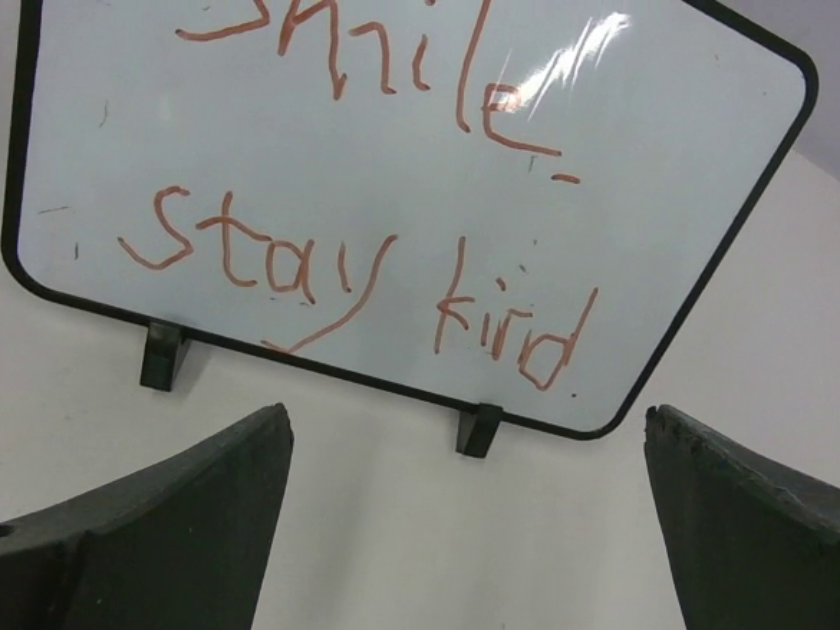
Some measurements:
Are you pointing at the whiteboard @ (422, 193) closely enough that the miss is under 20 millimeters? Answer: no
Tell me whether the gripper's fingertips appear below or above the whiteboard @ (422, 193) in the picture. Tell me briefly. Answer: In the picture, the gripper's fingertips are below the whiteboard @ (422, 193).
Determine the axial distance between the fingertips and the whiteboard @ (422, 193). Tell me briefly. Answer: For the fingertips to be even with the whiteboard @ (422, 193), the arm must advance 133 millimeters.
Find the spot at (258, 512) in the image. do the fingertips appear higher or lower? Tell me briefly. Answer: In the image, the fingertips appear higher than the spot at (258, 512).
